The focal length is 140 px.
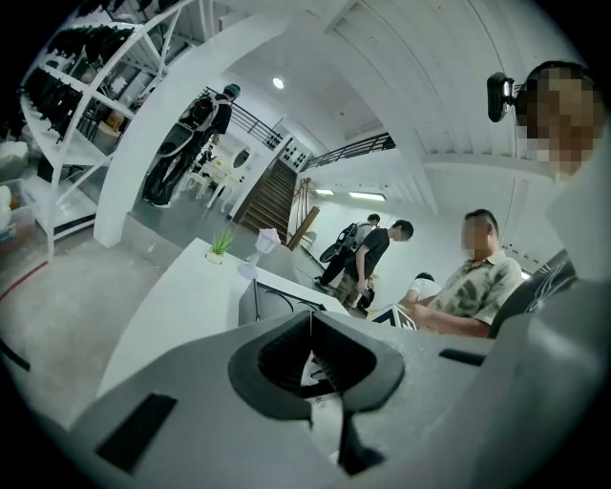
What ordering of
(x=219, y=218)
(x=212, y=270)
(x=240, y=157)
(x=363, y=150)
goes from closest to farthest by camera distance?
(x=212, y=270), (x=219, y=218), (x=240, y=157), (x=363, y=150)

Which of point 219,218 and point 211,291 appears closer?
point 211,291

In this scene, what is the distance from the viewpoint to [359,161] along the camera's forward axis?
110.53 inches

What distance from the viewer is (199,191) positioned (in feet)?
7.661

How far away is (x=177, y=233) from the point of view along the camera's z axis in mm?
1350

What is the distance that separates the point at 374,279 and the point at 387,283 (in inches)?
10.45

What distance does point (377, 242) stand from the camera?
1500 mm

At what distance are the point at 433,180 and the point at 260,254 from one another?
2.611 metres

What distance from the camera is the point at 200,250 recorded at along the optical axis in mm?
406

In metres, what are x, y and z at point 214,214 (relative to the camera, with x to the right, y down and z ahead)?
(-1.725, -0.520, 2.396)

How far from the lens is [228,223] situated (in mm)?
2484

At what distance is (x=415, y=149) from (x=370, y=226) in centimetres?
141.6

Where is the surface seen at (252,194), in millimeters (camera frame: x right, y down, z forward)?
(-1097, -968, 2727)

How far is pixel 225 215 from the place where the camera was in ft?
8.893

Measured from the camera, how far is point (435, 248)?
199.1 centimetres

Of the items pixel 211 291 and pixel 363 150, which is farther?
pixel 363 150

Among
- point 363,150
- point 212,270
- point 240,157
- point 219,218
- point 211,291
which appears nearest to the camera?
point 211,291

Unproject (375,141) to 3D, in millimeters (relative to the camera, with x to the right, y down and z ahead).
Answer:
(1672, -2453, 2905)

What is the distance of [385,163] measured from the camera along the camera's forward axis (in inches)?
84.40

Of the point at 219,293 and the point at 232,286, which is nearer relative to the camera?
the point at 219,293

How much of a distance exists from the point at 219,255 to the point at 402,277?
2.755 m

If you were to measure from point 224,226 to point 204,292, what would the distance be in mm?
2349

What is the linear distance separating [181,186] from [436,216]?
4851 millimetres
